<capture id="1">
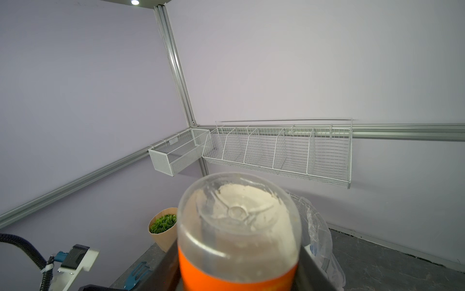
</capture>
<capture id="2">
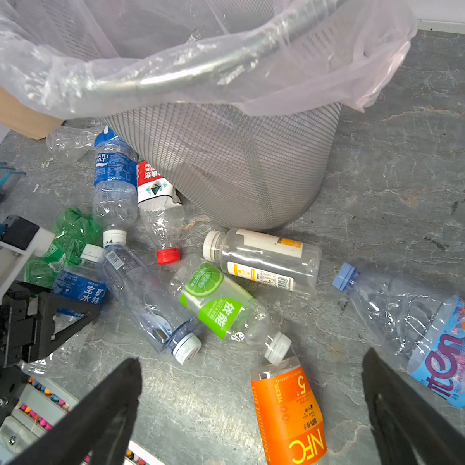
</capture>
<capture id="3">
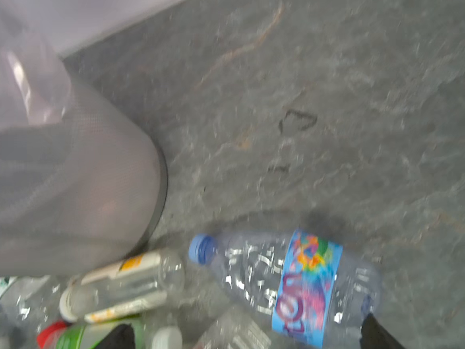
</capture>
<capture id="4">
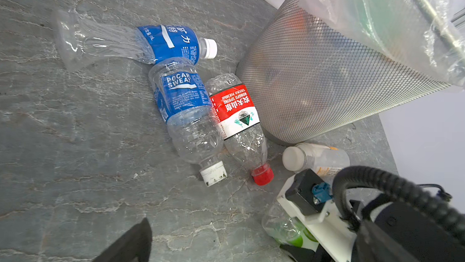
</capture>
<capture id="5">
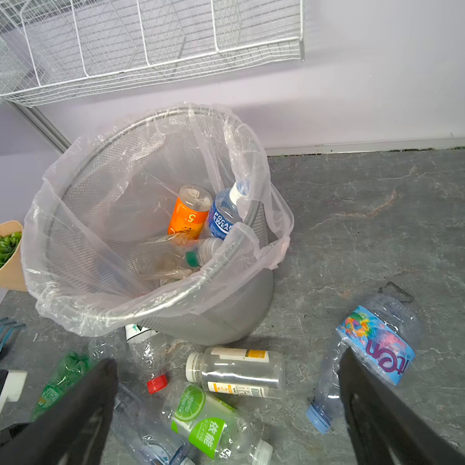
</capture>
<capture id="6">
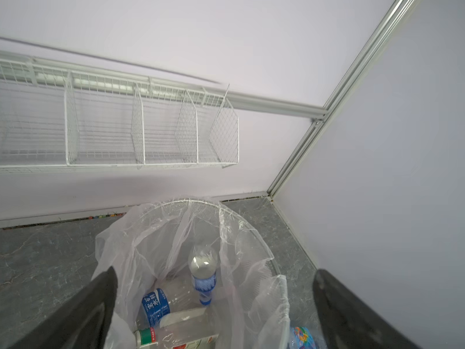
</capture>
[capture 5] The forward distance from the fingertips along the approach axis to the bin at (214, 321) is 17.9cm.
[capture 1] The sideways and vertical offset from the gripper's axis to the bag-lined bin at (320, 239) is 18.0cm right and 24.0cm down.
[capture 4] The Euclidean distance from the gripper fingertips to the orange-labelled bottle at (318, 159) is 31.6cm.
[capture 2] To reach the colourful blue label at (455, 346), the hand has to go right.
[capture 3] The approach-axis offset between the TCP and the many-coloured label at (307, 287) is 9.7cm.
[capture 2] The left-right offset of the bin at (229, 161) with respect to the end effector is 1.5cm left.
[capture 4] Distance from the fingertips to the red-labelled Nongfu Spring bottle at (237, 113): 22.8cm.
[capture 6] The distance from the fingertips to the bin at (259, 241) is 27.9cm.
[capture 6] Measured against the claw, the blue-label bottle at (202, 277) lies left.
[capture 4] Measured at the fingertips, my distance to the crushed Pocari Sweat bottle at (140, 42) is 27.4cm.
